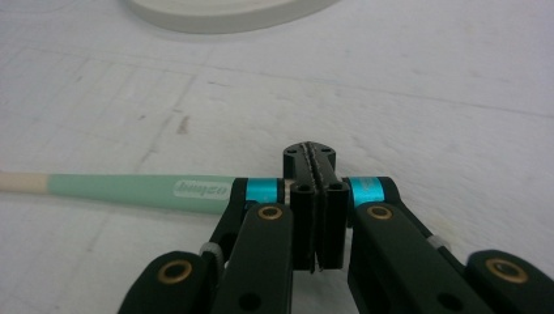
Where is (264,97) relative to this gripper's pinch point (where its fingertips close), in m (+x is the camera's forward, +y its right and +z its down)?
(0.026, -0.015, -0.035)

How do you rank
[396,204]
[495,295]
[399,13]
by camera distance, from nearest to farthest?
[495,295] < [396,204] < [399,13]

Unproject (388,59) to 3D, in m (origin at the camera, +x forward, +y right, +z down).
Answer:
(0.139, 0.055, -0.048)

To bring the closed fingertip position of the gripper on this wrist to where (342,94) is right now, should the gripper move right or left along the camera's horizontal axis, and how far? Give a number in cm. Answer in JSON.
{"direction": "right", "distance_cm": 2.2}

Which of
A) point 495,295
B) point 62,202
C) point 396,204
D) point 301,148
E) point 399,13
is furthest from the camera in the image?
point 399,13

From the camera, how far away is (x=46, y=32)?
0.195 m

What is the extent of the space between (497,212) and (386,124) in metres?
0.050

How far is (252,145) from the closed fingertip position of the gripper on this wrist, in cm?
2.6

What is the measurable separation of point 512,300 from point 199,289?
5.3cm

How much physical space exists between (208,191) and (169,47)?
11.2 cm

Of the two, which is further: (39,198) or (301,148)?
(39,198)

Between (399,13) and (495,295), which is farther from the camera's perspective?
(399,13)

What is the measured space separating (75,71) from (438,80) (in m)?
0.200

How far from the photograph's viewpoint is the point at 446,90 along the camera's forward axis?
0.412ft

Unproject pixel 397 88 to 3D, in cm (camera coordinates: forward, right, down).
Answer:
(13.0, 5.5, -3.1)

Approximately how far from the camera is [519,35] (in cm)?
13.5

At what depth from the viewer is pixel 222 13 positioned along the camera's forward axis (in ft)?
0.523

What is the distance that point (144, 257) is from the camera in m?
0.107

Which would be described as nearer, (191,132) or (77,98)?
(191,132)

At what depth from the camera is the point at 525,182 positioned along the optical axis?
0.333 ft

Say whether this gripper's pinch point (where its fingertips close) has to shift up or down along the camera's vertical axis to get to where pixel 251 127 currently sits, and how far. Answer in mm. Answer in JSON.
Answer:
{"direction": "up", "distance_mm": 20}

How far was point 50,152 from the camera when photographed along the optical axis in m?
0.140

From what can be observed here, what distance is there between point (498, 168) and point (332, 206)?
77 millimetres

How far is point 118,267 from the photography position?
0.107 metres

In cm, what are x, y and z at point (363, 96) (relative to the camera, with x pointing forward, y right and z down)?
(13.0, 4.0, -2.8)

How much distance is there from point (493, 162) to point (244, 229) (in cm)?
10.1

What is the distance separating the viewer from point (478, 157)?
10.8 cm
